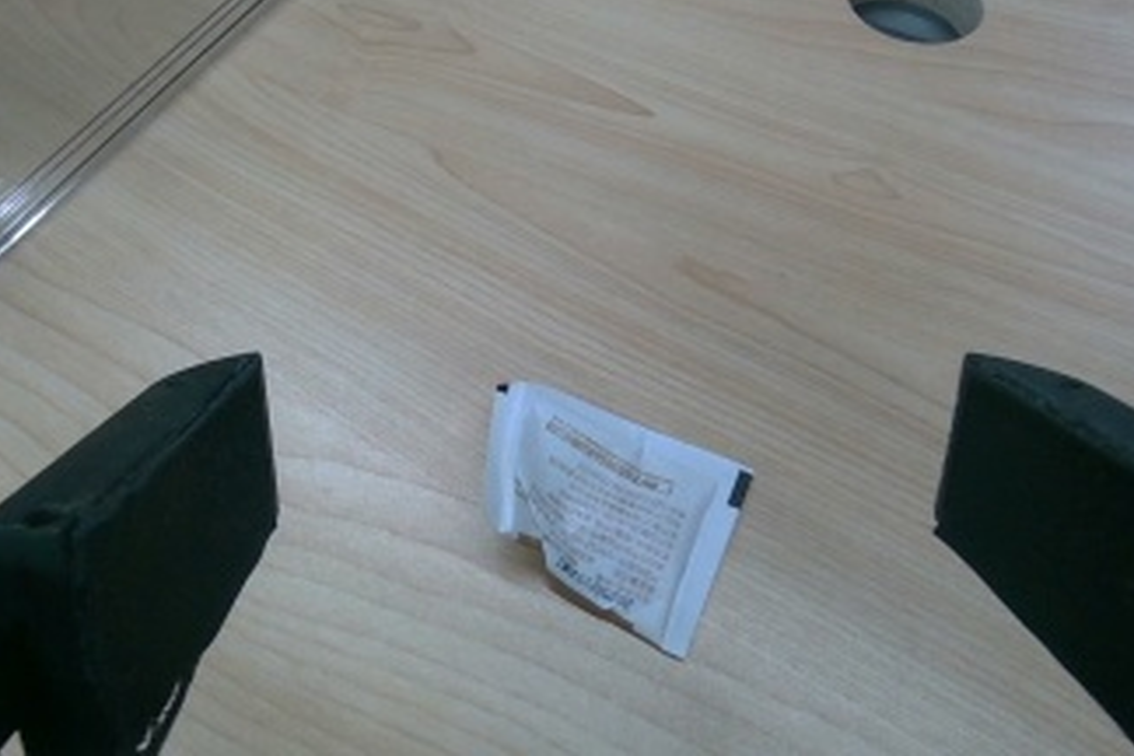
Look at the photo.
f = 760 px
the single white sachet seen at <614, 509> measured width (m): 0.060
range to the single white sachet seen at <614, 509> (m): 0.184
